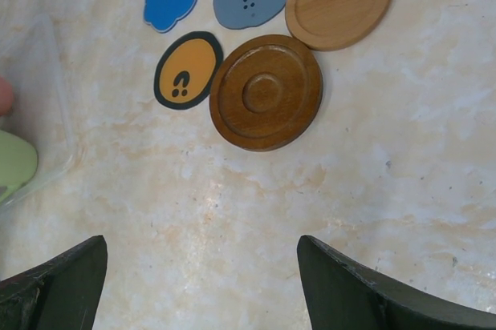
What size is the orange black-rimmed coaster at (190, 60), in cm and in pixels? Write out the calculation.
True size ≈ 8.8 cm
Edges: (171, 107), (203, 31)
Size in the image = √((203 - 171)² + (107 - 31)²) = 82 px
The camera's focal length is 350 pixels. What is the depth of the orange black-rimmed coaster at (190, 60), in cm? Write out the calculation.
Depth = focal length × true size / size in the image = 350 × 8.8 / 82 = 37.6 cm
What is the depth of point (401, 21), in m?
0.278
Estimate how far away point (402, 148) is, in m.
0.270
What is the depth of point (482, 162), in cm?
24.4
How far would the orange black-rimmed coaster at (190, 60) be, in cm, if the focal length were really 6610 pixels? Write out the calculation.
Depth = focal length × true size / size in the image = 6610 × 8.8 / 82 = 709.4 cm
